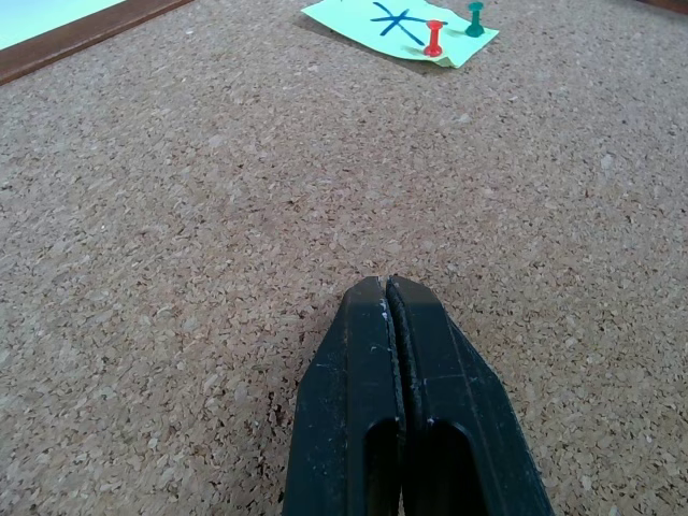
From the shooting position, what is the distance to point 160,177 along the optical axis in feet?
0.42

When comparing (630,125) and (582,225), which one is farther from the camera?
(630,125)

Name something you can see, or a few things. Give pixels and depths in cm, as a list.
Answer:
- red pushpin (433, 38): 17.4 cm
- green pushpin (474, 18): 18.3 cm

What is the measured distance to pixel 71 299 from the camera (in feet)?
0.34

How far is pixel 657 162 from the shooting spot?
143 mm

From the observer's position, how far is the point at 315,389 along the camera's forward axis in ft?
0.22

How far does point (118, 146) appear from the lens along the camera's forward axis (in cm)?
13.5

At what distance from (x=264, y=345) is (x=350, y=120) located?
0.09 metres

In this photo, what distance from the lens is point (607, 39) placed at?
0.19 meters

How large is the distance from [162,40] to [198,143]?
0.231 feet

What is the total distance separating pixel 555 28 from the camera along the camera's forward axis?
196mm

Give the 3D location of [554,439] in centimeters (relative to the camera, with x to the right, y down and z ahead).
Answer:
(4.5, 3.8, 9.0)

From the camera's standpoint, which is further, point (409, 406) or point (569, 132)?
point (569, 132)

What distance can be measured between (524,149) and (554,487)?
0.341ft

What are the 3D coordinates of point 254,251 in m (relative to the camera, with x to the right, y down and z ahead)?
(-0.024, -0.002, 0.114)

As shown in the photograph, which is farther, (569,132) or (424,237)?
(569,132)

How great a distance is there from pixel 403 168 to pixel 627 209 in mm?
70

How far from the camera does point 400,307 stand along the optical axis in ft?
0.28
